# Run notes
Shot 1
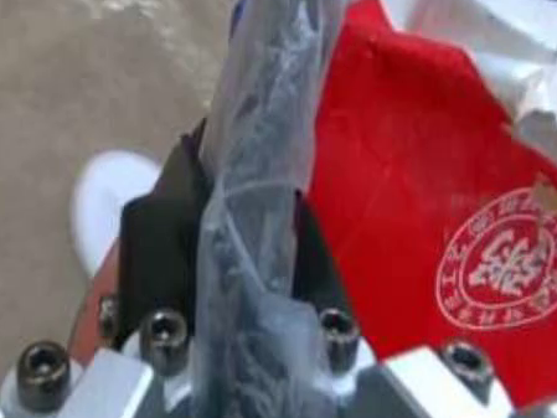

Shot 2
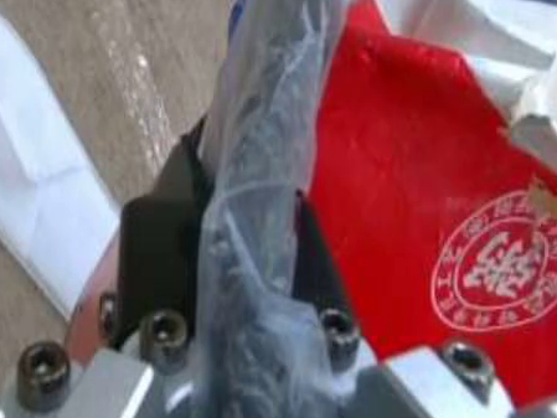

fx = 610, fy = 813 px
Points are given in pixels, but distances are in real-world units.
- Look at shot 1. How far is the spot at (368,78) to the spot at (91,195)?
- A string stretched from the spot at (368,78) to the spot at (91,195) would measure 0.386 m.
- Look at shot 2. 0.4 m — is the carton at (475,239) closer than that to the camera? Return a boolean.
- true
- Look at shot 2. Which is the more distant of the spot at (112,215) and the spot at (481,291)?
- Of the two, the spot at (112,215) and the spot at (481,291), the farther is the spot at (112,215).
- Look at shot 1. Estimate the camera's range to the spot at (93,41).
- The camera sees the spot at (93,41) at a depth of 0.561 m.
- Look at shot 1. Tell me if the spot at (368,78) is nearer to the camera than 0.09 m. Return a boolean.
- false
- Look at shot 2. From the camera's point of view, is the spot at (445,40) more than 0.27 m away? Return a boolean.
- false
